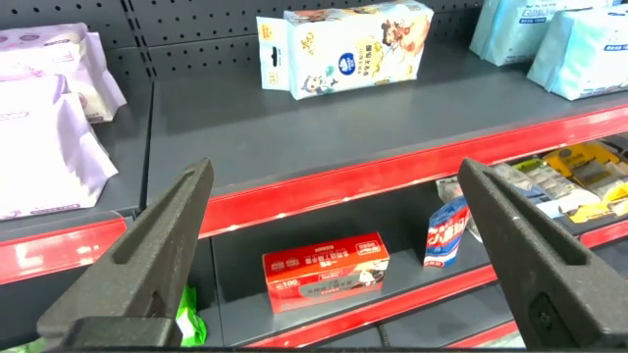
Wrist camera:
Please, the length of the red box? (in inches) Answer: 9.4 in
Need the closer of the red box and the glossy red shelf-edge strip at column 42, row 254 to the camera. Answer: the glossy red shelf-edge strip
